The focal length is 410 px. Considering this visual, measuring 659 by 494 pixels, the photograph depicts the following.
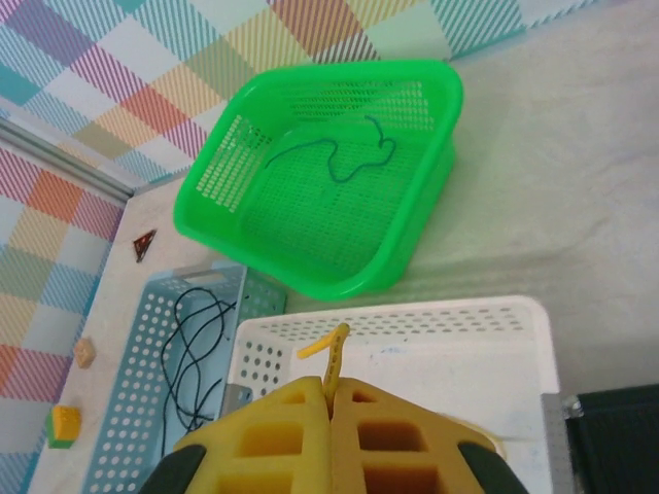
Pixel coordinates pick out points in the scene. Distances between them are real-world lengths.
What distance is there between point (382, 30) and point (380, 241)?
0.279 metres

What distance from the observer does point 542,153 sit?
402mm

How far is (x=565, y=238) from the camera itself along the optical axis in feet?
1.175

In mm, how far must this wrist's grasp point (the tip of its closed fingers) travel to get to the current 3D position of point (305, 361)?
379

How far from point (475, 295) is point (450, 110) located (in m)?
0.173

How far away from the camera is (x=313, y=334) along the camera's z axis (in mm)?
430

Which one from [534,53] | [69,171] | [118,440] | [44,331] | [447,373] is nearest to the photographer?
[447,373]

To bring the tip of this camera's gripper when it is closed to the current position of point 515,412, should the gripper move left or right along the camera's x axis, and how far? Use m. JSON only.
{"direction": "right", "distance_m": 0.153}

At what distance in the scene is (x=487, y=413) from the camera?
1.103 feet

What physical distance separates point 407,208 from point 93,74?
58.2cm

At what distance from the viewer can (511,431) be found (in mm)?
321

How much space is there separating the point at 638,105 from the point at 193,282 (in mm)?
530

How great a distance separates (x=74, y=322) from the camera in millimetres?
833

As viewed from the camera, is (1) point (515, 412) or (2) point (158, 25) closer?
(1) point (515, 412)

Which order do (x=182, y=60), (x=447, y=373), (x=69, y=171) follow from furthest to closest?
(x=69, y=171)
(x=182, y=60)
(x=447, y=373)

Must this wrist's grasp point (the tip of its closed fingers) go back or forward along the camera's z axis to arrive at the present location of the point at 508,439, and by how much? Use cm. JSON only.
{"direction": "forward", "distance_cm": 22.8}

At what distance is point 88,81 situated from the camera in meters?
0.656

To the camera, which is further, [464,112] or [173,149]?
[173,149]

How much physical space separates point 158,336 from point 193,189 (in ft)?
0.703

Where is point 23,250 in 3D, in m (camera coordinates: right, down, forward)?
(-0.585, 0.004, 0.777)

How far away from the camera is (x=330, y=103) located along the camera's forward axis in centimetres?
54.8

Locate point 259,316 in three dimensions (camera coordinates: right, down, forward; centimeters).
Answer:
(-7.5, 7.9, 46.8)

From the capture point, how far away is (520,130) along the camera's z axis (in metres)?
0.425

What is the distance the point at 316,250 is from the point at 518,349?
26.1cm

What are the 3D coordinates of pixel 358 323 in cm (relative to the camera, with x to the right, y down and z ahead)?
(3.2, 7.0, 37.9)

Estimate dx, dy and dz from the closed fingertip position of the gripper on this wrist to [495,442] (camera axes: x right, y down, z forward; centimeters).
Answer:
(13.7, 12.2, 23.2)

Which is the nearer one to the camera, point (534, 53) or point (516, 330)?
point (516, 330)
